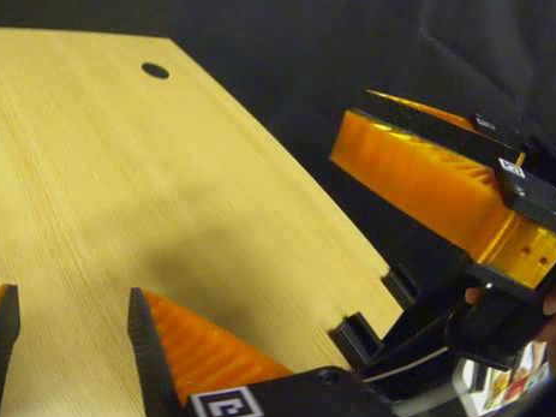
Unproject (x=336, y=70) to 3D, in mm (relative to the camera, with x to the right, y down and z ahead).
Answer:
(146, -310, 779)

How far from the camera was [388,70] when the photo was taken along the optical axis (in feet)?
2.496

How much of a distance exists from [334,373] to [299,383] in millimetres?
11

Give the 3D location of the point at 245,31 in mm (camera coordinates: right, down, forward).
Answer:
(-40, -395, 710)

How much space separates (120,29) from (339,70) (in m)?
0.467

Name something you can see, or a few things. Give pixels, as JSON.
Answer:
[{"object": "wooden table", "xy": [58, 148]}]

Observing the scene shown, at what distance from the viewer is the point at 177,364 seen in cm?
9.9

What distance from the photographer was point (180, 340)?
0.113 metres

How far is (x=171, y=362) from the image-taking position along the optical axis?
10.0 cm

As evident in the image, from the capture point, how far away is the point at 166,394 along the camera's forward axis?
0.084m

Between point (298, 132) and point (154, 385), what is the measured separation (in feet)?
2.823

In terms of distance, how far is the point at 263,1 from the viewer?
65.8cm

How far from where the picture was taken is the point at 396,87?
0.787 meters

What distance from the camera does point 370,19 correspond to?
0.709m
